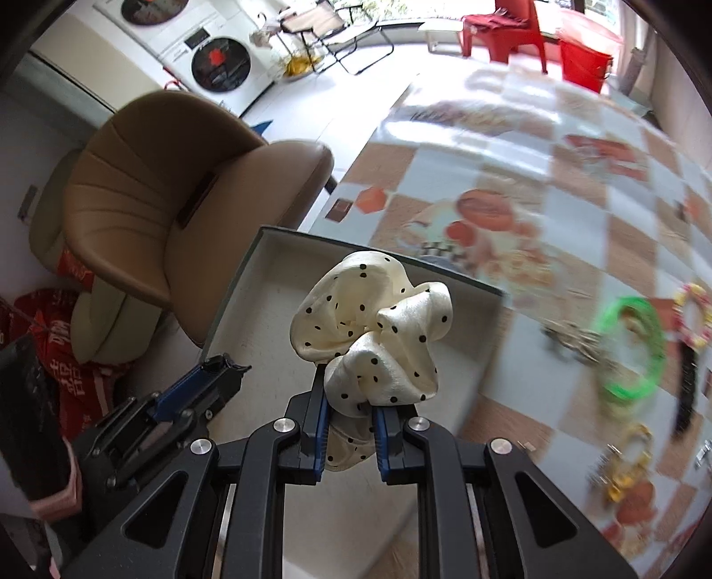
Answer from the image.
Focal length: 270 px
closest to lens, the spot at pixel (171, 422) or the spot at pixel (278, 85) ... the spot at pixel (171, 422)
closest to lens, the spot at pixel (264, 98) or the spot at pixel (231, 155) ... the spot at pixel (231, 155)
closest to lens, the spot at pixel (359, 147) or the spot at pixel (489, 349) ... the spot at pixel (489, 349)
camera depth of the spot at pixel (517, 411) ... 151 millimetres
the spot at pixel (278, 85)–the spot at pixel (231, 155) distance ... 1737 millimetres
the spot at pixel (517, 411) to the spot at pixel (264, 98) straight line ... 2359 millimetres
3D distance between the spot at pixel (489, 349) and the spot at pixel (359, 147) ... 1153 millimetres
